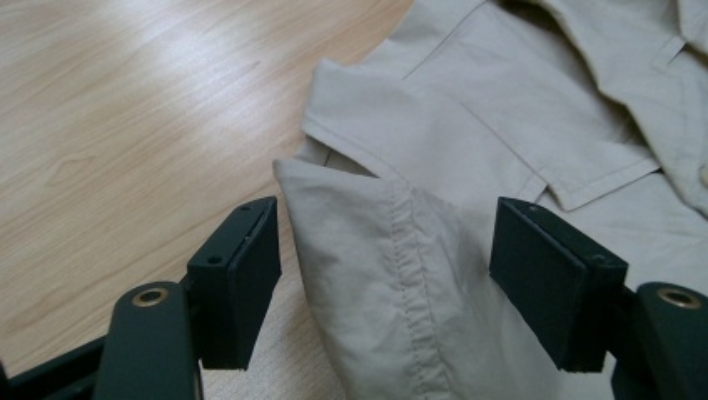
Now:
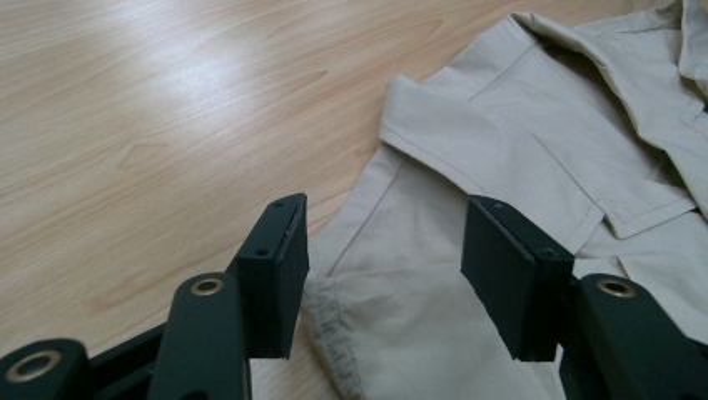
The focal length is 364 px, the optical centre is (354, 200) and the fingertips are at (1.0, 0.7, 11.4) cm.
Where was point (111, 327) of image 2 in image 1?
[24, 346]
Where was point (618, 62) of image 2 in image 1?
[581, 8]
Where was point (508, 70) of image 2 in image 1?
[452, 34]
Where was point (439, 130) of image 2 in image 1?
[358, 112]
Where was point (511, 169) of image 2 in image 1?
[431, 144]
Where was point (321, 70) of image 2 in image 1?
[254, 61]
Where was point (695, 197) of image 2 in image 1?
[658, 156]
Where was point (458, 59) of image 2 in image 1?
[397, 29]
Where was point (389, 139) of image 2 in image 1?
[308, 129]
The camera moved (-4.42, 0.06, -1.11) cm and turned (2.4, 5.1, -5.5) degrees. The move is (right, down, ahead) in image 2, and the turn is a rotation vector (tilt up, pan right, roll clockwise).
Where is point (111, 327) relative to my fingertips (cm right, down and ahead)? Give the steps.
Same point in image 1: (24, 346)
Lens distortion: small
With the camera's turn undone = (24, 346) rotated by (-2.4, -5.1, 5.5) degrees = (-62, 341)
Parallax in x = -62 - 111 = -173 px
Pixels from centre = -62 - 354 = -416 px
Depth = (focal length * move right - pixels from centre * move ahead) / parallax = (364 * (-4.42) - (-416) * (-1.11)) / (-173) = (-1608.88 - 461.76) / (-173) = -2070.64 / (-173) = 12.0 cm
Right of the camera = (x - centre x) * depth / focal length = (111 - 354) * 12.0 / 364 = -8.0 cm
Down from the camera = (y - centre y) * depth / focal length = (327 - 200) * 12.0 / 364 = 4.2 cm
From the fingertips = (right, down, depth) - fingertips = (-8.0, 4.2, 12.0) - (1.0, 0.7, 11.4) = (-9.0, 3.5, 0.6) cm
If I closed now, would that point be between the fingertips? no
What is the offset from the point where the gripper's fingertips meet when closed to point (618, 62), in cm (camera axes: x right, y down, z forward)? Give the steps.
Same point in image 1: (581, 8)
Lens distortion: small
With the camera's turn undone = (581, 8) rotated by (-2.4, -5.1, 5.5) degrees = (550, 55)
Parallax in x = 550 - 618 = -68 px
Pixels from centre = 550 - 354 = 196 px
Depth = (focal length * move right - pixels from centre * move ahead) / parallax = (364 * (-4.42) - 196 * (-1.11)) / (-68) = (-1608.88 - (-217.56)) / (-68) = -1391.32 / (-68) = 20.5 cm
Right of the camera: about 15.1 cm
Down from the camera: about -7.9 cm
From the fingertips = (right, down, depth) - fingertips = (15.1, -7.9, 20.5) - (1.0, 0.7, 11.4) = (14.1, -8.6, 9.1) cm
If I closed now, would that point be between the fingertips? no
